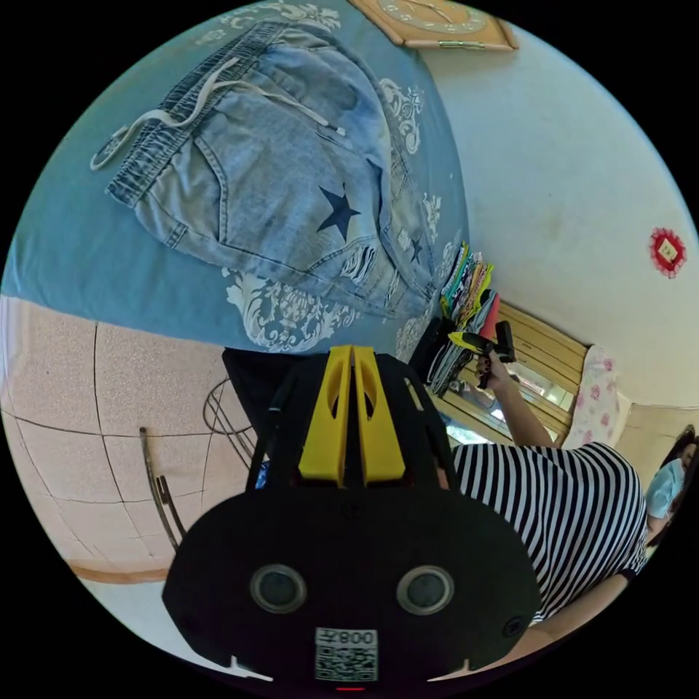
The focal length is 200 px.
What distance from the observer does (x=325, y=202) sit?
0.823 feet

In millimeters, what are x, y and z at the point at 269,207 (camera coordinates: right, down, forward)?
(-104, -181, 200)

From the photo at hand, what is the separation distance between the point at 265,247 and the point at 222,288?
2.94 inches

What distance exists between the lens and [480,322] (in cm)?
108.8

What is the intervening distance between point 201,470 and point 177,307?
1.17 meters

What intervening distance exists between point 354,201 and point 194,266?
0.862 ft

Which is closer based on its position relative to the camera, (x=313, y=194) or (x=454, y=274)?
(x=313, y=194)

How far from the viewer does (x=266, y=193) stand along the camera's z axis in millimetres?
187

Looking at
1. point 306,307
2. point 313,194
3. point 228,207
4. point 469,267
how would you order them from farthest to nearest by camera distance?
1. point 469,267
2. point 306,307
3. point 313,194
4. point 228,207

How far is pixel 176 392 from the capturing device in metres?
0.61

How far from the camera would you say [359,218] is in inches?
12.28

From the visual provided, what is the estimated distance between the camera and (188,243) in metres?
0.15

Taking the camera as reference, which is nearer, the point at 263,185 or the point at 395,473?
the point at 395,473

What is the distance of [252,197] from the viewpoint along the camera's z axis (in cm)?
17.8

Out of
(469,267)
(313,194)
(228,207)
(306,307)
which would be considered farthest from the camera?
(469,267)

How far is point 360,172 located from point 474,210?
81.1 centimetres

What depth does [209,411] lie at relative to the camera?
75.9 centimetres

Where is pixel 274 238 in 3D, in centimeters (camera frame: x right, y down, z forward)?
(-10.2, -15.0, 22.7)

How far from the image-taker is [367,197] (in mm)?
298

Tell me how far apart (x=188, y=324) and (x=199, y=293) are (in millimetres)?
41

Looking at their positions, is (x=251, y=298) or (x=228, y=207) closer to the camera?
(x=228, y=207)

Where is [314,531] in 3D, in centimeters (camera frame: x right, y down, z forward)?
(-1.0, 4.7, 4.2)

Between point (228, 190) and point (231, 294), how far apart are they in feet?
0.43
